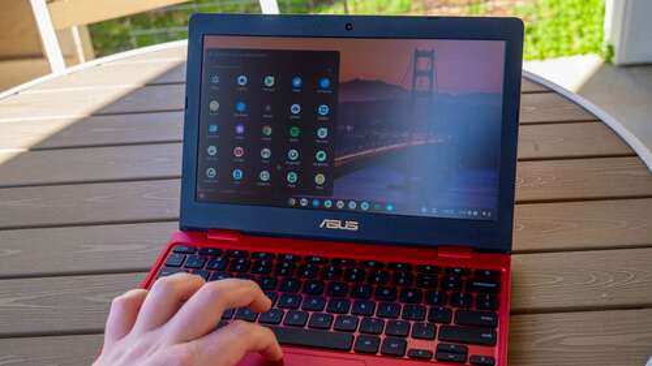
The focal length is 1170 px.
[request] Depth of the keyboard from the viewer in centimeters? A rough figure will do.
[reply] 91 cm
[request] camera to the point at <455, 63> distance pls
(Unit: centimeters) A rough figure will do.
[reply] 96 cm
[request] So how far away from us is the laptop lid in this picture in centimeters? A rough figure will do.
[reply] 99 cm
[request] Tell me the distance from the viewpoint to the red laptop chassis. (Unit: centimeters) A rough figure will do.
[reply] 97 cm
[request] depth of the screen bezel
(Unit: centimeters) A rough figure will do.
[reply] 98 cm
[request] Find the distance between the point at <511, 84> and the camera. (Unit: centimeters) A rough figure will do.
[reply] 95 cm
[request] Where along the depth axis is the point at <471, 85>, counting from the camera in centimeters? A rough figure will do.
[reply] 96 cm
[request] distance camera the point at <433, 91>
(Unit: centimeters) A rough figure will do.
[reply] 97 cm
